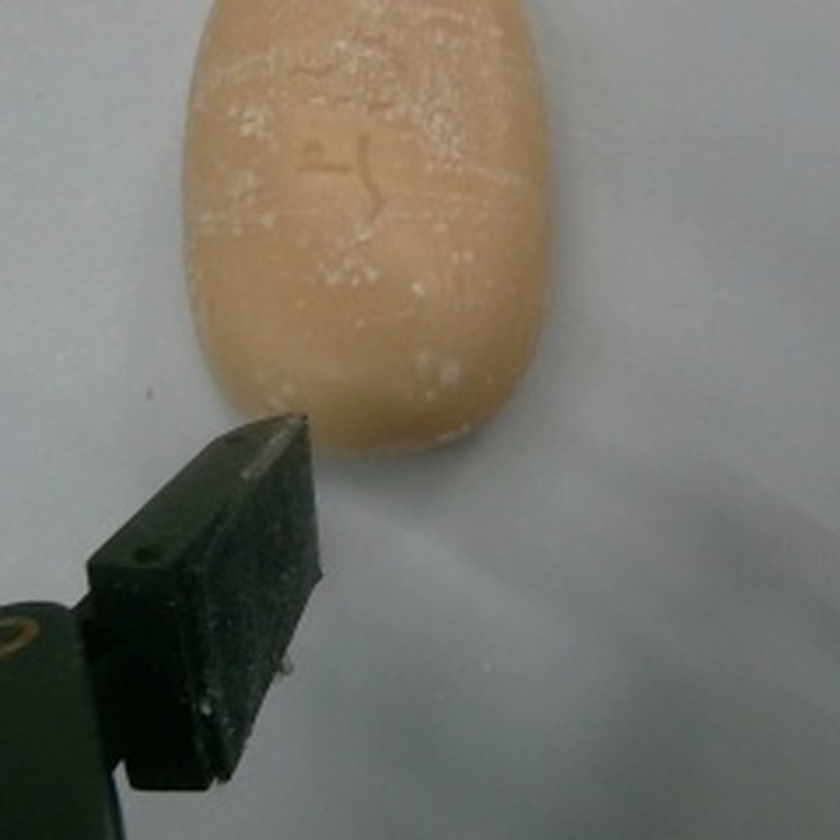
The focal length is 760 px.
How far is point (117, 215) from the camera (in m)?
0.138
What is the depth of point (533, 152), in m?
0.116
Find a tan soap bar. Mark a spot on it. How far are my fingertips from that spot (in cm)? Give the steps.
Where the fingertips would meet: at (583, 463), depth ≈ 11.2 cm
Tan soap bar: at (369, 232), depth ≈ 10.7 cm
Forward = object depth - fingertip depth = 10.7 - 11.2 = -0.5 cm
Right of the fingertips ≈ -3.1 cm
Down from the fingertips ≈ -3.3 cm
Straight-line distance = √(forward² + right² + down²) = √((-0.5)² + (-3.1)² + (-3.3)²) = 4.6 cm
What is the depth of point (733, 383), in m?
0.128
